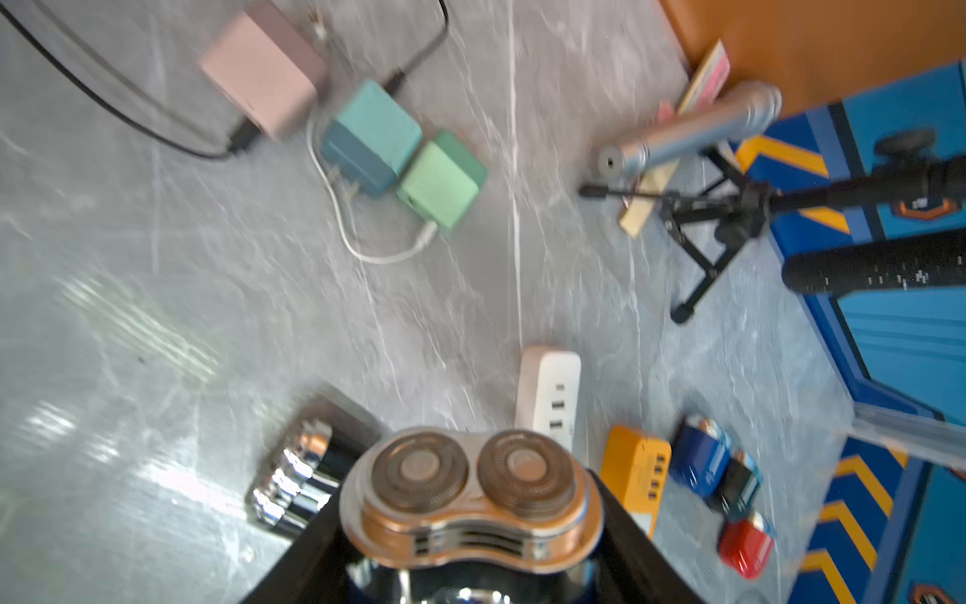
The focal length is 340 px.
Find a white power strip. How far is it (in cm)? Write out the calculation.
Position in the image: (548, 388)
Edge pixels: (517, 394), (577, 401)
Span in pixels = sqrt((577 - 517)**2 + (401 - 394)**2) = 60 px
Real span ~ 4.7 cm
Depth = focal length * real span / span in pixels = 340 * 4.7 / 60 = 26.6 cm
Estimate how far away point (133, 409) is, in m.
0.172
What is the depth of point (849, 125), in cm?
32.8
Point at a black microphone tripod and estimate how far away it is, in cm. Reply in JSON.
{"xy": [850, 192], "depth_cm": 20.6}
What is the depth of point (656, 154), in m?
0.267
